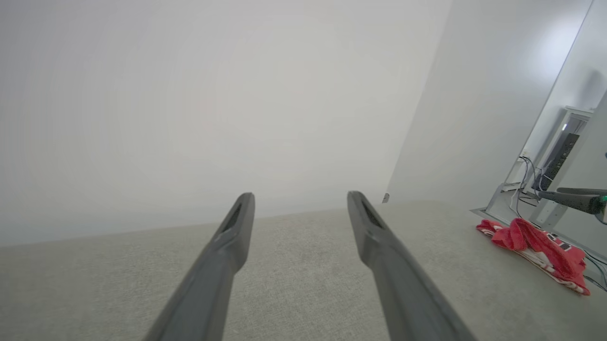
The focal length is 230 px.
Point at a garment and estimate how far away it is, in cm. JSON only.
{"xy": [555, 256], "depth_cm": 37.8}
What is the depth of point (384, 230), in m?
0.080
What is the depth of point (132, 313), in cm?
21.6
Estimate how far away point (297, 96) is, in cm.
47.4
